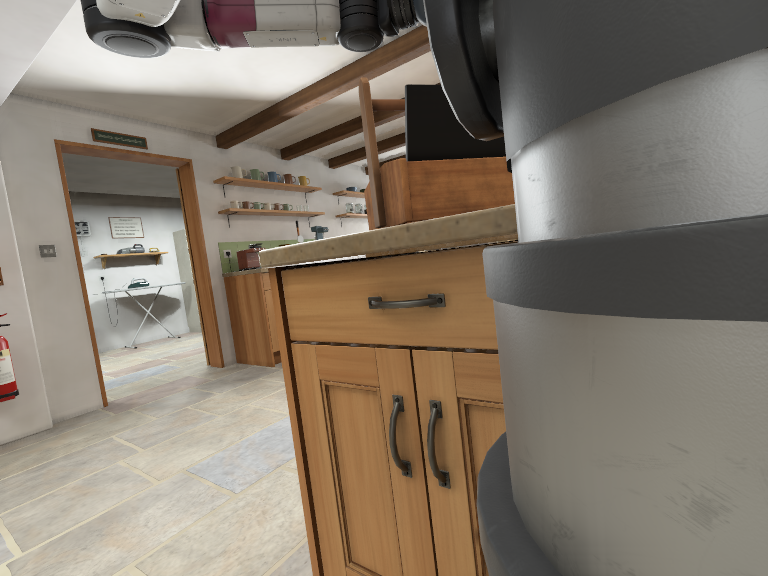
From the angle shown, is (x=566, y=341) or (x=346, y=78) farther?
(x=346, y=78)

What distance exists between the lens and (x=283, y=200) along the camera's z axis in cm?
433.5

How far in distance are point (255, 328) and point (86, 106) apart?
2.144 m

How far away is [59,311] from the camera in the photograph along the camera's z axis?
8.695ft

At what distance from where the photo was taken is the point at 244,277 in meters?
3.474

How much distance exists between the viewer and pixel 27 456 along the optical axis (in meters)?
2.099

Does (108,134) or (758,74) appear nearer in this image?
(758,74)

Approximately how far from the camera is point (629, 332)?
0.233ft

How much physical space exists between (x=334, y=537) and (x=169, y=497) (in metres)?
1.090

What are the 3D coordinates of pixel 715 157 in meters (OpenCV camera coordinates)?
(0.059, -0.023, 0.066)

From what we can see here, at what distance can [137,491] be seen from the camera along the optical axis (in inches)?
62.87

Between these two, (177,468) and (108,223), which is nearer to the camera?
(177,468)

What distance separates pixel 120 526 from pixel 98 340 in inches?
204.96

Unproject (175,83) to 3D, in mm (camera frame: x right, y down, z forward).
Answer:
(-1478, -1450, 2639)

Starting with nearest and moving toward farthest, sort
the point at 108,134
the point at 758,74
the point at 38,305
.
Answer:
the point at 758,74, the point at 38,305, the point at 108,134

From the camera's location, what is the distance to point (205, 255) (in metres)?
3.536

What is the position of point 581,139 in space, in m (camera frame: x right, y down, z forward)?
(0.045, -0.034, 0.084)

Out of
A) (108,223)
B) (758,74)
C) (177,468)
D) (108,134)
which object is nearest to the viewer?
(758,74)

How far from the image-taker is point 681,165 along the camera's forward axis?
69 mm

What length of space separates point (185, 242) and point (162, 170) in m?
1.596

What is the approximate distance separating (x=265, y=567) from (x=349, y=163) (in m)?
4.501

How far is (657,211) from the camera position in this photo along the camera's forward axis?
0.073 m

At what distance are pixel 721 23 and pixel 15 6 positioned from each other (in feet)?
7.753
